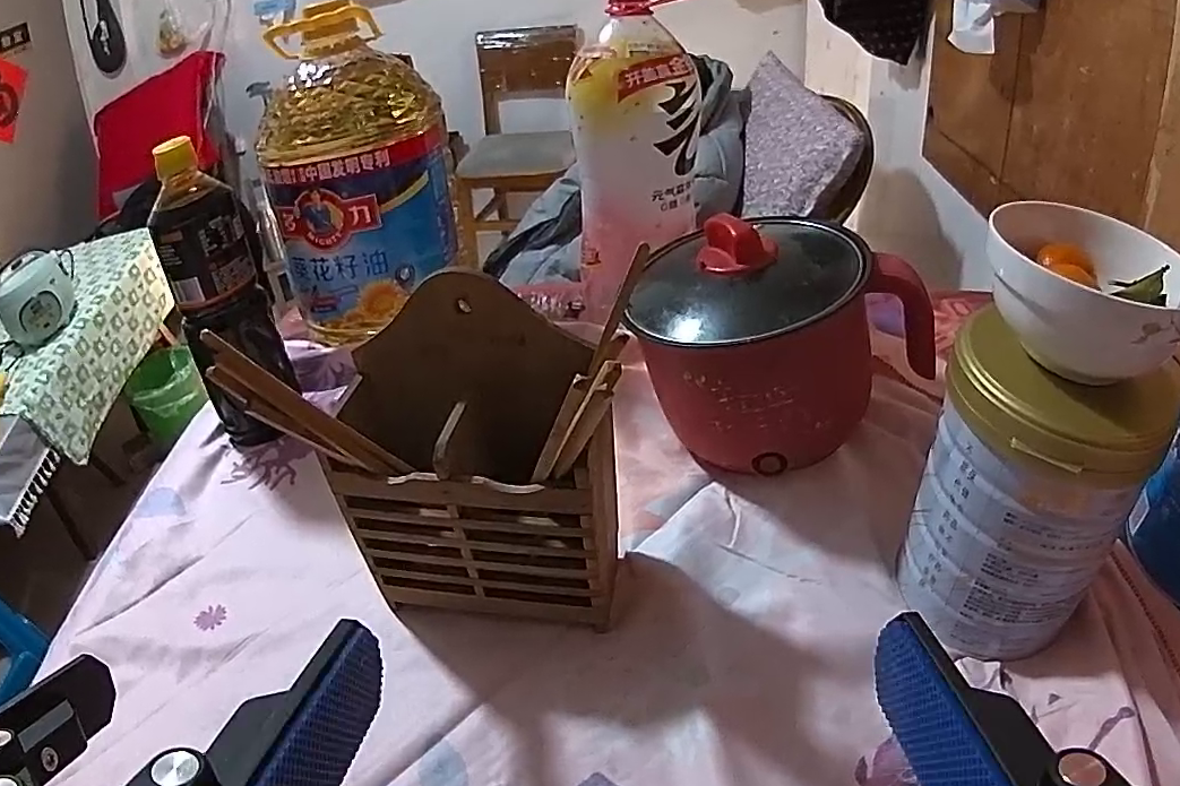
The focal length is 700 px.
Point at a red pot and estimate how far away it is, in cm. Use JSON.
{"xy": [765, 346], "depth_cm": 39.1}
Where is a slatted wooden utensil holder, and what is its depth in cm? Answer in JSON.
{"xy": [483, 493], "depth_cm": 33.3}
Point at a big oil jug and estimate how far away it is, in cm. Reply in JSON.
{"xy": [352, 190], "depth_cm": 49.2}
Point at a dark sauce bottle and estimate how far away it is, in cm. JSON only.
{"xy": [214, 303], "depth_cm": 46.7}
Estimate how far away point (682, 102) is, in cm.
47.6
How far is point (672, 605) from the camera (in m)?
0.41
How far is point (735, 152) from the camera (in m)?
1.08
